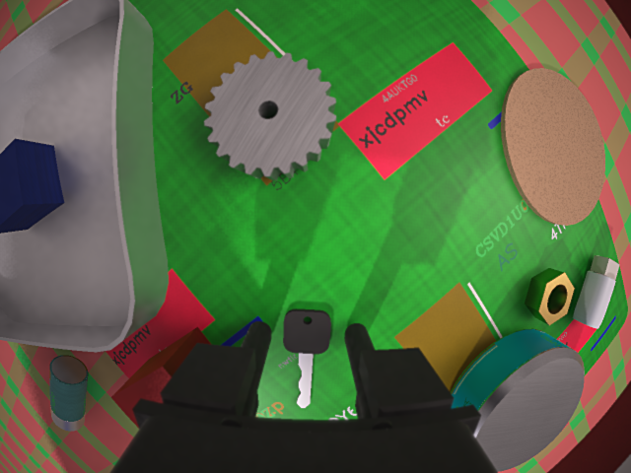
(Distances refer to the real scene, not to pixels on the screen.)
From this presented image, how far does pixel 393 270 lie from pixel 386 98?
7.8cm

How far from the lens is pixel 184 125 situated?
0.122m

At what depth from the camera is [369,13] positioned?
0.381 ft

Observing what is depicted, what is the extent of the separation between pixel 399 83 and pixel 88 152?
159mm

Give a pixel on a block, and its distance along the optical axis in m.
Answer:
(28, 184), 0.095 m

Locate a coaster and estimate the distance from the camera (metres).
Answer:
(552, 146), 0.120 metres

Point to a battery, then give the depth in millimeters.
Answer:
(68, 391), 113 millimeters

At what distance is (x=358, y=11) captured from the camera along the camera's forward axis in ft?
0.380

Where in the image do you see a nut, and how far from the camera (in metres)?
(556,298), 0.127 metres

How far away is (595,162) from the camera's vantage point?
120mm

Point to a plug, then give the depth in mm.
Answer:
[596,292], 117 mm

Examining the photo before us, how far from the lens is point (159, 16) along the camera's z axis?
0.374 feet

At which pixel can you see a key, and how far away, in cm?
(306, 343), 13.0 cm

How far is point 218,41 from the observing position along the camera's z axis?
117mm

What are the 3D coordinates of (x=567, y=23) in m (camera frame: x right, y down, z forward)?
(0.174, -0.147, 0.113)

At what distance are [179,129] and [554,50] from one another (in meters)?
0.222

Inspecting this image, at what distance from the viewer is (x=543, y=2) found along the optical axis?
112mm

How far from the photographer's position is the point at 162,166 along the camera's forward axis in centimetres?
12.4

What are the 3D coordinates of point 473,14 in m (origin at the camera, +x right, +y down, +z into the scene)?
(0.087, -0.122, 0.115)
